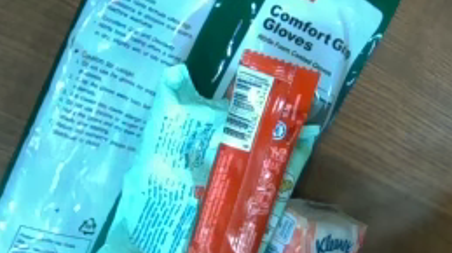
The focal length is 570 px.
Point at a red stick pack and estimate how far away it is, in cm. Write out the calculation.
Position in the image: (274, 84)
Edges: (206, 191), (269, 211)
Span in the image = √((269 − 206)² + (211 − 191)²) = 66 px
Physical span ≈ 2.7 cm
Distance from the camera = focal length × physical span / span in the image = 570 × 2.7 / 66 = 23.3 cm
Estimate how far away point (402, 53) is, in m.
0.299
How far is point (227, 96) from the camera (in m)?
0.261
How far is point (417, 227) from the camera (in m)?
0.317
